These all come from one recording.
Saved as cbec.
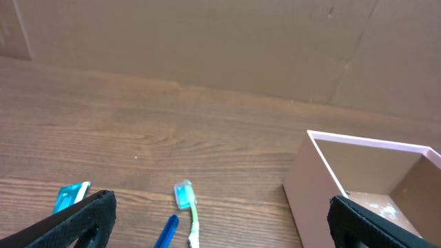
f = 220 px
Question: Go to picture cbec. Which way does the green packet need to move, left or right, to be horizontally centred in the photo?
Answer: right

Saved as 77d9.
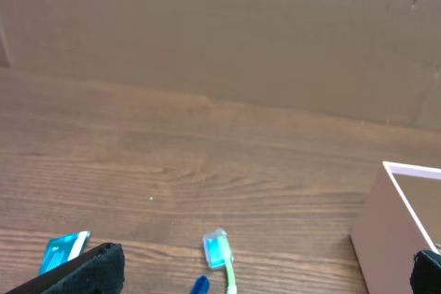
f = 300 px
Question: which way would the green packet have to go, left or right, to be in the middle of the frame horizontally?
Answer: right

